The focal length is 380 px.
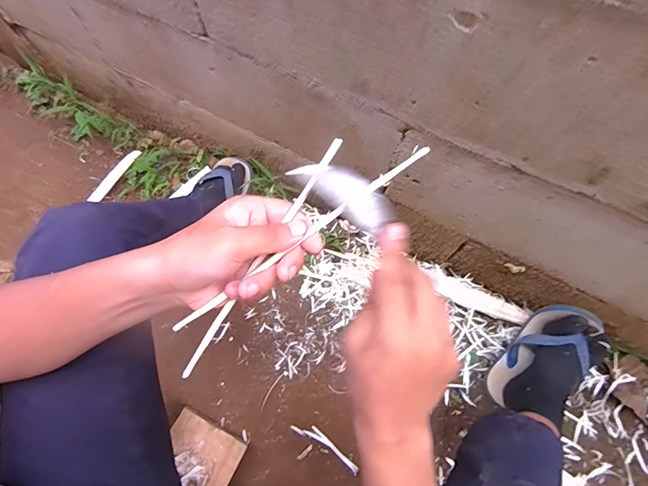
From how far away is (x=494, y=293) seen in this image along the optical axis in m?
0.760

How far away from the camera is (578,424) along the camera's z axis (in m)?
0.709

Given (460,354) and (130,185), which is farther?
(130,185)

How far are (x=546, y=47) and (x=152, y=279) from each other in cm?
34.7

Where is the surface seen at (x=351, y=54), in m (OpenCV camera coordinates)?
(0.028, -0.204, 0.405)

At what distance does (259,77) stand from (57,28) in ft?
1.799

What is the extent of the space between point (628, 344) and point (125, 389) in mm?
783

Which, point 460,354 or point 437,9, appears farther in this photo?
point 460,354

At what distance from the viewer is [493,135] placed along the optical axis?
1.339 ft

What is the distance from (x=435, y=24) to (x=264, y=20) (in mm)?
200

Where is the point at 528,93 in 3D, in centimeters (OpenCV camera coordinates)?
(18.2, -13.4, 34.4)

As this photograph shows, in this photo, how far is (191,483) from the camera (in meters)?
0.570

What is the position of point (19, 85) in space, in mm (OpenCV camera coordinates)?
(-841, -434, 985)

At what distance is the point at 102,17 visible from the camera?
0.613 metres

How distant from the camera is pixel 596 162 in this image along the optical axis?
0.378m

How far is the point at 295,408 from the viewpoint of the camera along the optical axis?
0.706 metres

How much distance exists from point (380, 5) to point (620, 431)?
0.823m

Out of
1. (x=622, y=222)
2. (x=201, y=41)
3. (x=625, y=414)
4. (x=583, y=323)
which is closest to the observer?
(x=622, y=222)

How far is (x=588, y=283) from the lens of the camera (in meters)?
0.578

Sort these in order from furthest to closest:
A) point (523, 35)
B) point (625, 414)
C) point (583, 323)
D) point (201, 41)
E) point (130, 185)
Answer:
point (130, 185)
point (625, 414)
point (583, 323)
point (201, 41)
point (523, 35)

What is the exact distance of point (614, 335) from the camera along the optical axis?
677 mm

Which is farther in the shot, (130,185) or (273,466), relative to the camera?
(130,185)

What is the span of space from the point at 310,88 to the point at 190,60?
0.763 ft
